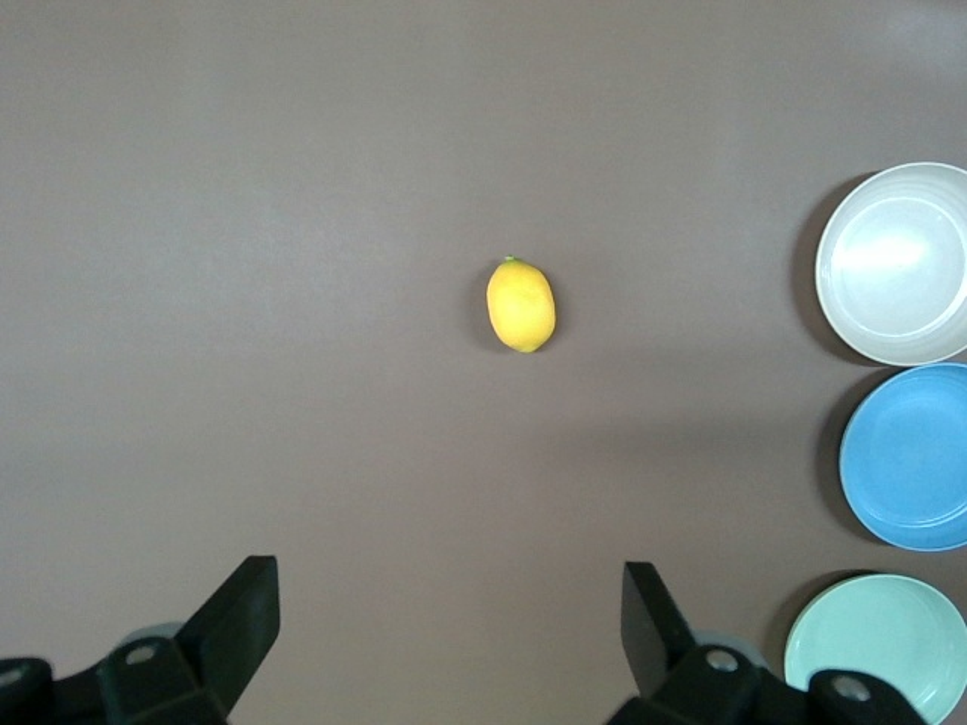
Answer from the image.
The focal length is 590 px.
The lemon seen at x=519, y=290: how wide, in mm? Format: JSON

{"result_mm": 62}

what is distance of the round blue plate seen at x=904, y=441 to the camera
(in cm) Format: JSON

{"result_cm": 60.7}

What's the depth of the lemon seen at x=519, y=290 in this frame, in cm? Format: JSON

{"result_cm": 53.9}

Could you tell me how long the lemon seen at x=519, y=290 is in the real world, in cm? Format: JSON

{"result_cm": 8.9}

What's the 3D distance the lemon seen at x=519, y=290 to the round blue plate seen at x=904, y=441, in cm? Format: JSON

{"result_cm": 43.8}

